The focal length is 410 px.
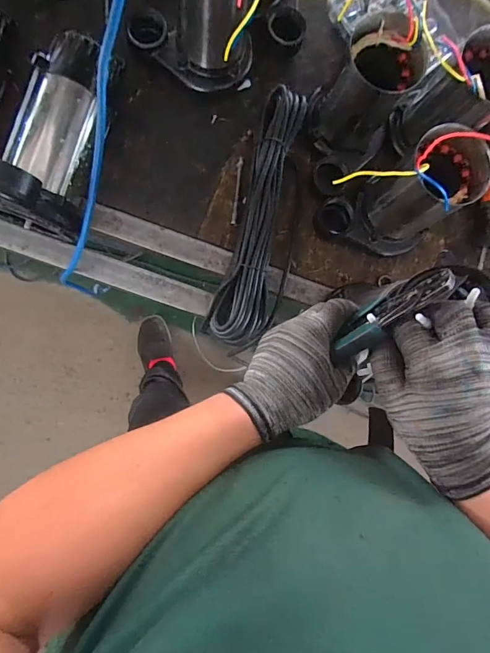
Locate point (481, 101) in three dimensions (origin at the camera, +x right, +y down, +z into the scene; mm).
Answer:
(280, -267, 482)

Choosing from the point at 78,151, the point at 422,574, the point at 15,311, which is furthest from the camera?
the point at 15,311

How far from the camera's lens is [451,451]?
0.324 metres

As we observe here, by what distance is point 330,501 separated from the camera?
290 millimetres

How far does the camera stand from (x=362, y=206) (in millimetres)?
586

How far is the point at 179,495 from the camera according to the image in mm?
314

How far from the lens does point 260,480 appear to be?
316 millimetres

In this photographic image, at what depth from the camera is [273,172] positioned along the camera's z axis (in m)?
0.547

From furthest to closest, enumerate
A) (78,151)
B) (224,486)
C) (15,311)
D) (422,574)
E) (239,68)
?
(15,311) → (239,68) → (78,151) → (224,486) → (422,574)

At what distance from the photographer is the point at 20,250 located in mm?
553

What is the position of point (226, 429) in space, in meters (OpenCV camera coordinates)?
(-0.015, 0.087, 0.345)

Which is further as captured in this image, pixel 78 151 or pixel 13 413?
pixel 13 413

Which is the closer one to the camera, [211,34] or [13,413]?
[211,34]

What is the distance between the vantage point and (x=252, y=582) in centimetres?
22.6

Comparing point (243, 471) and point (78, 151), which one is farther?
point (78, 151)

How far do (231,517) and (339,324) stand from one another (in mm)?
197

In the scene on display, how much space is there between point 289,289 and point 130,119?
0.331 meters

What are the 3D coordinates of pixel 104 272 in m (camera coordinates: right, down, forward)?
(-0.195, -0.075, 0.563)

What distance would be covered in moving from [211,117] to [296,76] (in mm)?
154

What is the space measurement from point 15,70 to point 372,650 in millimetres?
718

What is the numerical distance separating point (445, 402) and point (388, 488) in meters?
0.081

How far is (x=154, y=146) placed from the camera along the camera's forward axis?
0.579 metres

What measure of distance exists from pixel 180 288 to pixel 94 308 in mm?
823
